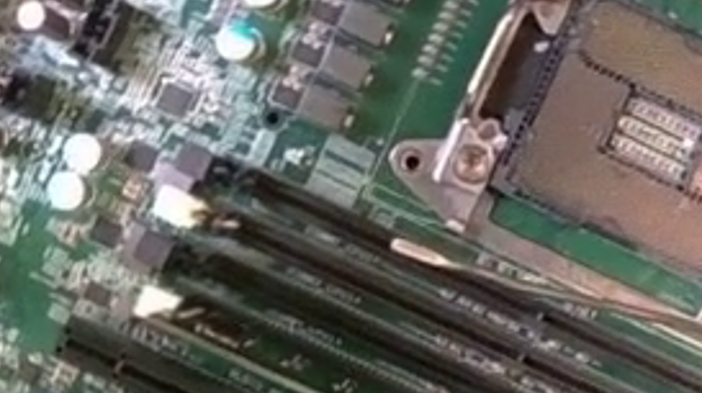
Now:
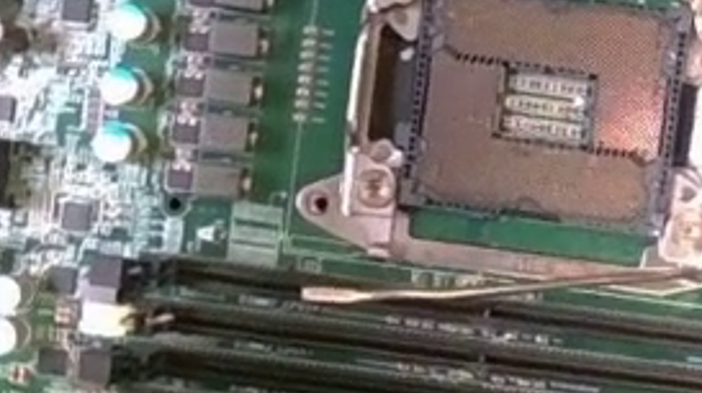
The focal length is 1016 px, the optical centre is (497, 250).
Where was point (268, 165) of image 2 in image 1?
[373, 109]
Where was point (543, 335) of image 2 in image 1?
[585, 353]
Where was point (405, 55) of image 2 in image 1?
[538, 46]
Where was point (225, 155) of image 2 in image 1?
[336, 87]
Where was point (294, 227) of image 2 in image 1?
[380, 176]
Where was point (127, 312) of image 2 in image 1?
[200, 207]
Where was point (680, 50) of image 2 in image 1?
out of view
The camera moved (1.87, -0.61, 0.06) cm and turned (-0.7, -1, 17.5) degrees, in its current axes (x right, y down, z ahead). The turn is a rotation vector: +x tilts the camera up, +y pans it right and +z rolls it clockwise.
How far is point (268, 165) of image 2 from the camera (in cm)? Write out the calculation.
Same point in image 1: (373, 109)
Lens distortion: small
Corrected for the turn = (373, 109) rotated by (0.7, 1, -17.5) degrees = (352, 138)
Shift in x = 352 - 268 = 84 px
Pixels from centre = 352 - 497 = -145 px
Depth = (focal length × move right - pixels from centre × move ahead) / shift = (1016 × 1.87 - (-145) × 0.06) / 84 = (1899.92 - (-8.7)) / 84 = 1908.62 / 84 = 22.7 cm
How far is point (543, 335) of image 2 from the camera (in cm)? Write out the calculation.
Same point in image 1: (585, 353)
Lens distortion: small
Corrected for the turn = (585, 353) rotated by (0.7, 1, -17.5) degrees = (628, 307)
Shift in x = 628 - 543 = 85 px
Pixels from centre = 628 - 497 = 131 px
Depth = (focal length × move right - pixels from centre × move ahead) / shift = (1016 × 1.87 - 131 × 0.06) / 85 = (1899.92 - 7.86) / 85 = 1892.06 / 85 = 22.3 cm
